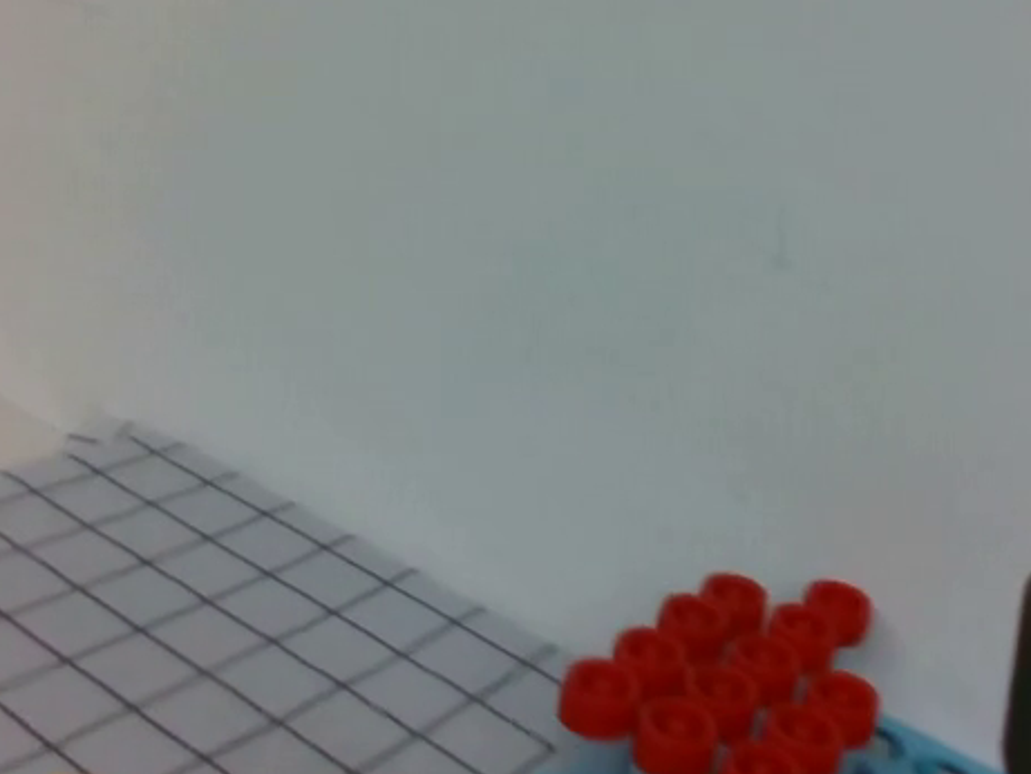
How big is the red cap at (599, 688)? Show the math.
True size ≈ 3.1 cm
Opposite edges: (599, 658), (599, 739)
Size in the image = 739 - 658 = 81 px
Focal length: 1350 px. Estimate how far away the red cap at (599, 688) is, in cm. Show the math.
Depth = focal length · true size / size in the image = 1350 · 3.1 / 81 = 51.7 cm
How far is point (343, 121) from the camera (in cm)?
75.1
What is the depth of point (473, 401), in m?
0.731
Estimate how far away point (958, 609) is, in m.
0.592
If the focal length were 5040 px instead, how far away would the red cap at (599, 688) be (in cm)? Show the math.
Depth = focal length · true size / size in the image = 5040 · 3.1 / 81 = 192.9 cm
